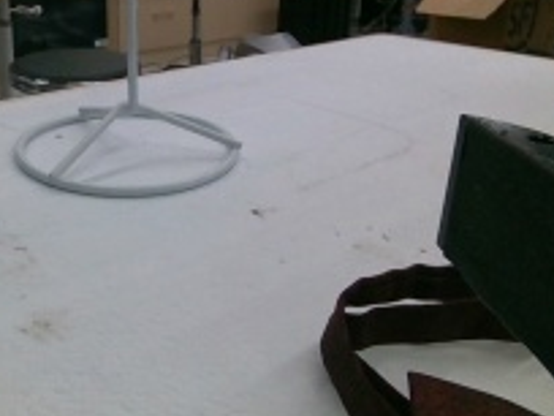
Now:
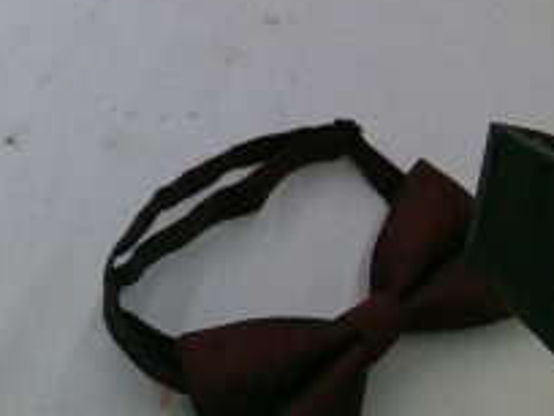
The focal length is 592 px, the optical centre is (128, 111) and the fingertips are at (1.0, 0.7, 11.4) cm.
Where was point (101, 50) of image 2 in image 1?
[368, 186]
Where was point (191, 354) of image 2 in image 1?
out of view
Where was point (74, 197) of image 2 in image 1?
[308, 267]
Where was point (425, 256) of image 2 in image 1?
out of view
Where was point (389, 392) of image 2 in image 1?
out of view
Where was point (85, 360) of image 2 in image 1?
[278, 387]
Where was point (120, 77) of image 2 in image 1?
[383, 209]
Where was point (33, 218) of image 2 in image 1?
[260, 267]
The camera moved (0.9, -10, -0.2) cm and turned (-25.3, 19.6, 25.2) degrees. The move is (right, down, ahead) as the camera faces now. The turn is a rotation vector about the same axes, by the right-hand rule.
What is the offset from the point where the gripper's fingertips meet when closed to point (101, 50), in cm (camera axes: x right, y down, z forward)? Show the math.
Match in image 1: (368, 186)
Lens distortion: small
With the camera's turn undone = (368, 186) rotated by (25.3, -19.6, -25.2) degrees = (116, -139)
Shift in y = -139 − 50 = -189 px
Pixels from centre = -139 − 111 = -250 px
Depth = (focal length × move down − pixels from centre × move ahead) / shift = (592 × (-10) − (-250) × (-0.2)) / (-189) = (-5920 − 50) / (-189) = -5970 / (-189) = 31.6 cm
Right of the camera = (x − centre x) × depth / focal length = (101 − 128) × 31.6 / 592 = -1.4 cm
Down from the camera = (y − centre y) × depth / focal length = (50 − 111) × 31.6 / 592 = -3.3 cm
Offset = (right, down, depth) − fingertips = (-1.4, -3.3, 31.6) − (1.0, 0.7, 11.4) = (-2.4, -4.0, 20.2) cm
Between the fingers? no
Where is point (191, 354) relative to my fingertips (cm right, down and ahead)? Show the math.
Match in image 1: out of view, so can't triangulate
Depth by eye ≈ 17.7 cm
Right of the camera = (x − centre x) × depth / focal length = (191 − 128) × 17.7 / 592 = 1.9 cm
Down from the camera = (y − centre y) × depth / focal length = (354 − 111) × 17.7 / 592 = 7.3 cm
Offset = (right, down, depth) − fingertips = (1.9, 7.3, 17.7) − (1.0, 0.7, 11.4) = (0.9, 6.6, 6.3) cm
Between the fingers? no
